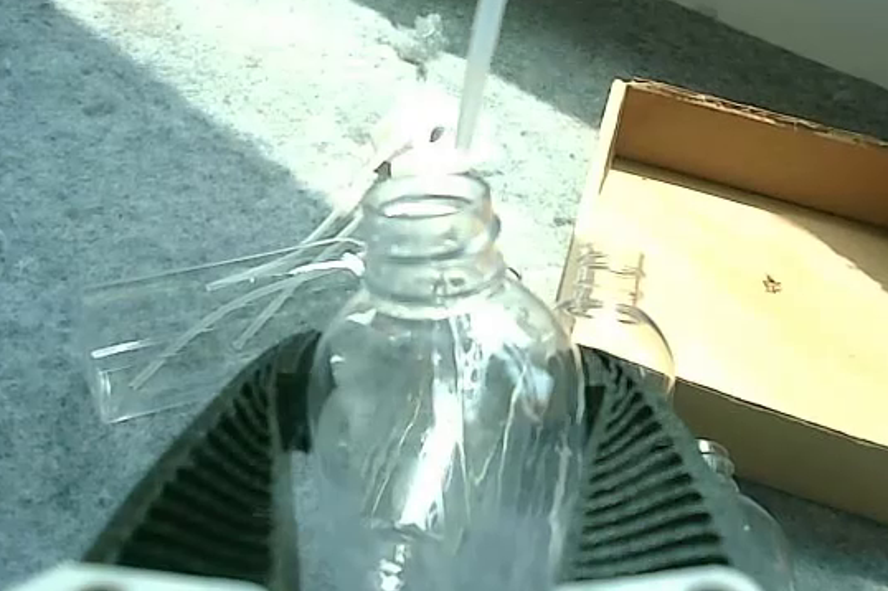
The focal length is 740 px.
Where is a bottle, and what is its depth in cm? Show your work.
Pixel: (444, 395)
Edges: (309, 392), (581, 392)
Size in the image = 581 - 309 = 272 px
Actual size ~ 4.1 cm
Depth = focal length * actual size / size in the image = 740 * 4.1 / 272 = 11.2 cm
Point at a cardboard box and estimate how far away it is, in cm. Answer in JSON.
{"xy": [801, 255], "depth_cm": 32.1}
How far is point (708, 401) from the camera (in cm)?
22.0
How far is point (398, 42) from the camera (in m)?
0.41
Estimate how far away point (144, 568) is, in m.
0.07
